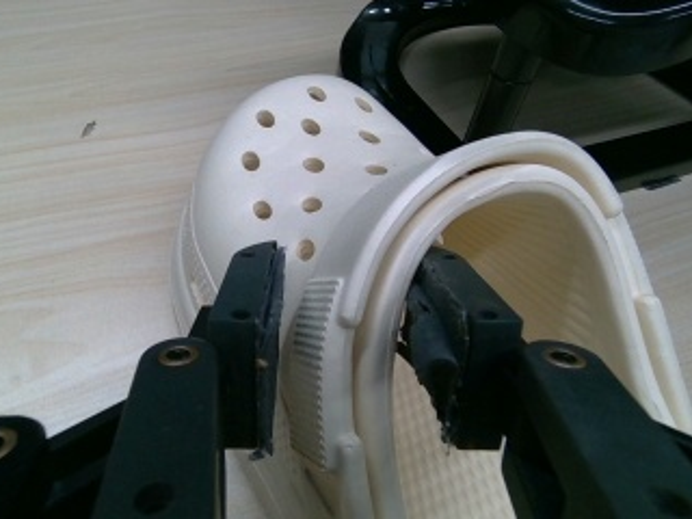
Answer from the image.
Operator: Estimate how far from the lens the point at x=117, y=189 is. Use m.
Robot: 0.230
Operator: Estimate how far from the lens the point at x=543, y=171 is. Use m.
Robot: 0.108
Operator: Estimate how far from the lens the point at x=232, y=336 is. Use m.
Robot: 0.075
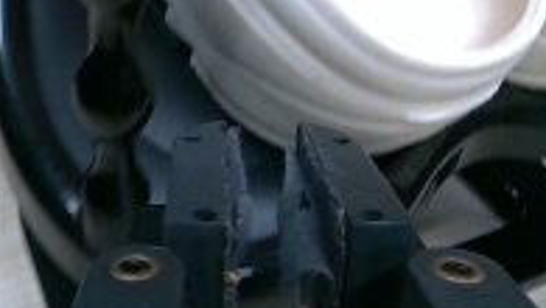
Operator: Estimate how far from the lens the point at x=15, y=189 is. Use m.
Robot: 0.149
Operator: Estimate how far from the lens the point at x=91, y=211 is. Use m.
Robot: 0.133
Operator: Estimate how far from the lens the point at x=93, y=110 is. Use m.
Robot: 0.115
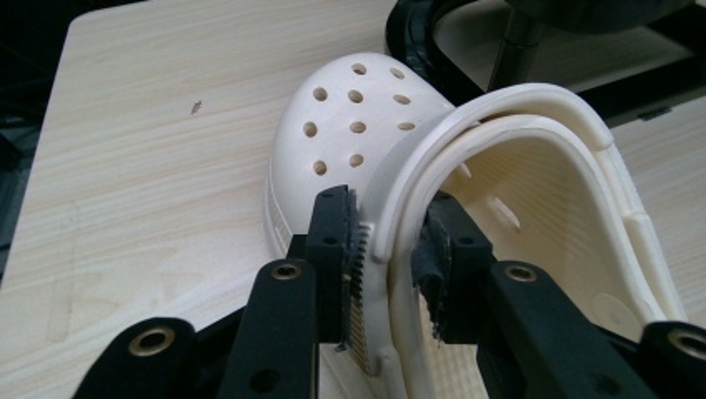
Operator: Estimate how far from the lens the point at x=332, y=92 is. Use m.
Robot: 0.172
Operator: Estimate how far from the lens the point at x=230, y=243 is. Use m.
Robot: 0.198
Operator: Estimate how far from the lens the point at x=137, y=283 is. Use m.
Robot: 0.186
